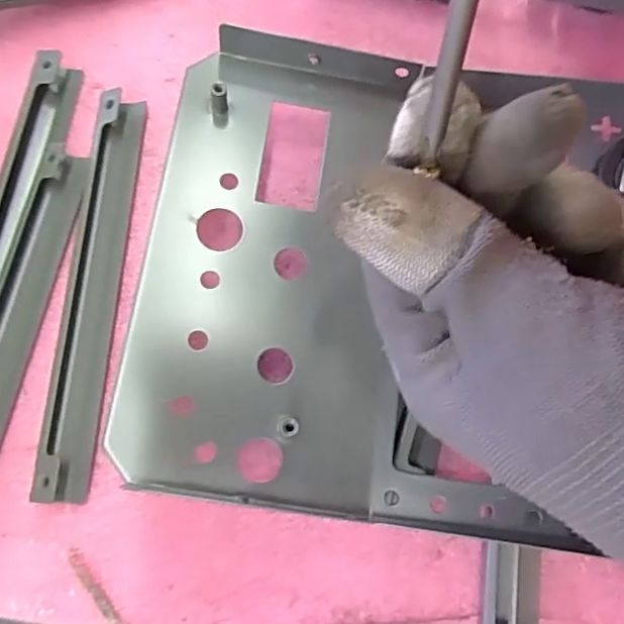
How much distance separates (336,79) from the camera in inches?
8.48

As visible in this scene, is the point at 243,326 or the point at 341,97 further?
the point at 341,97

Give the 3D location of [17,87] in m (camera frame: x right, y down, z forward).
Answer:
(-0.117, -0.089, 0.236)

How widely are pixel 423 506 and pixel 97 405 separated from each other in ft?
0.373

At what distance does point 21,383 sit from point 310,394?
0.101 meters

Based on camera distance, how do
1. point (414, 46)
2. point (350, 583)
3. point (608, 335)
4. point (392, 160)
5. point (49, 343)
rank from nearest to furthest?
point (608, 335) → point (392, 160) → point (350, 583) → point (49, 343) → point (414, 46)

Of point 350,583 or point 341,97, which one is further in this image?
point 341,97

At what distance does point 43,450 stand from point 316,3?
20.0cm

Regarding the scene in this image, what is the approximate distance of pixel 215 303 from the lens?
0.622 feet

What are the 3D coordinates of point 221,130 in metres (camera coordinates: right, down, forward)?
(-0.031, -0.063, 0.205)

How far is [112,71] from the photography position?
23.7cm

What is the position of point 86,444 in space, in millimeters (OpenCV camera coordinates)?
(-76, 45, 200)

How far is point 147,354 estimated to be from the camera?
0.182m

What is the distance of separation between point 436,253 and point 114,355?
127 millimetres

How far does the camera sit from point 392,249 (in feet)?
0.422

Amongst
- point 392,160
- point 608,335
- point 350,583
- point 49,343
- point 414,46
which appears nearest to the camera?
point 608,335

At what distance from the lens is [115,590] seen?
0.188 meters

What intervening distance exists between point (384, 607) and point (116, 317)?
0.131 m

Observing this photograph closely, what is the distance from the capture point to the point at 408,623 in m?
0.184

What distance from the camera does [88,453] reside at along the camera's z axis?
20.0 cm

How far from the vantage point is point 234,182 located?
0.201m

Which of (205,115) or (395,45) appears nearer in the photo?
(205,115)
